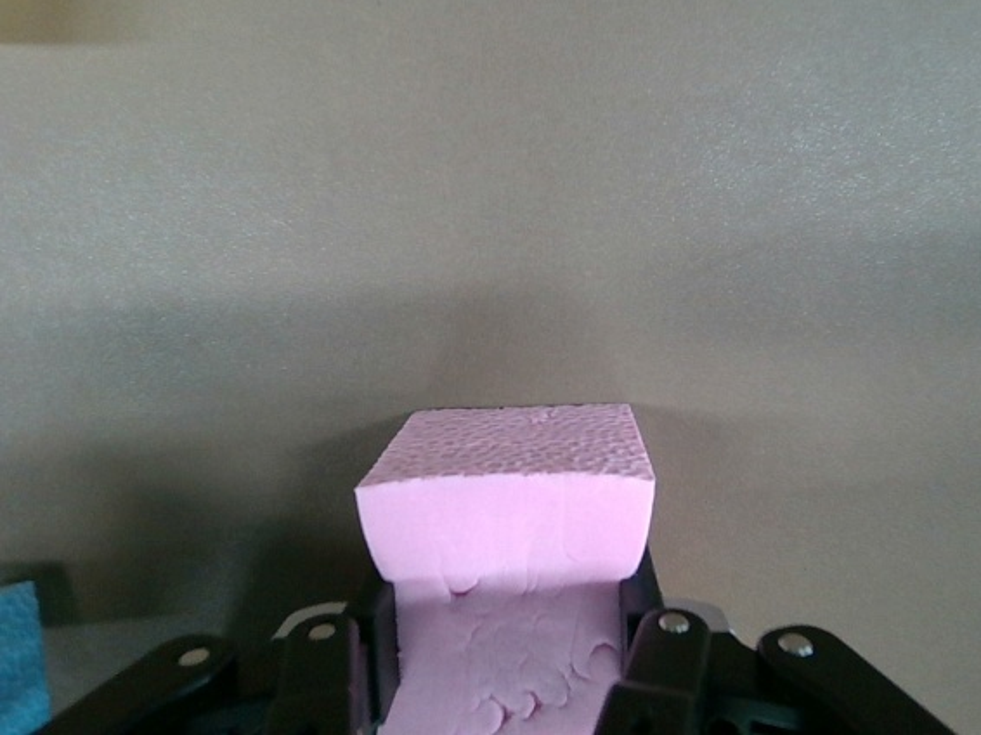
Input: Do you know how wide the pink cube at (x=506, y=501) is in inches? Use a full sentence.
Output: The estimated width of the pink cube at (x=506, y=501) is 2.3 inches.
